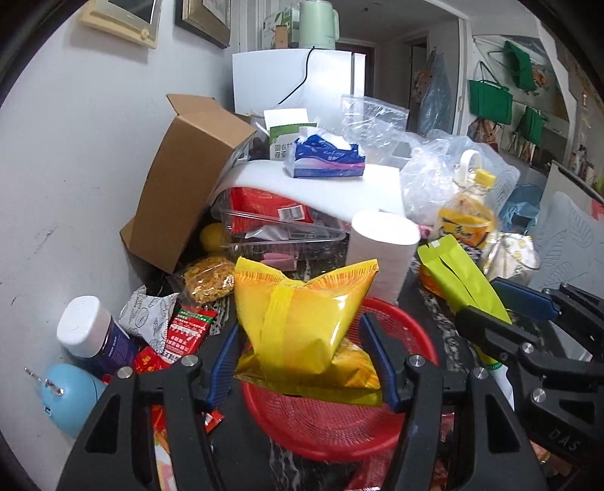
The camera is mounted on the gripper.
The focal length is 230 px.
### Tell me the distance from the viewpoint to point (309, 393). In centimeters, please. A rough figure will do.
Somewhere near 9 centimeters.

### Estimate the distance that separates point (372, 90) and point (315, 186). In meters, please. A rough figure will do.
They're about 3.52 meters apart.

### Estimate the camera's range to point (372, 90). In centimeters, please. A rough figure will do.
Maybe 274 centimeters.

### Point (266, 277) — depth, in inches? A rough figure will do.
4 inches from the camera.

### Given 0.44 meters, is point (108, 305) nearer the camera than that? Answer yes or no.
Yes

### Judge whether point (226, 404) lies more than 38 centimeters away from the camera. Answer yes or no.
No

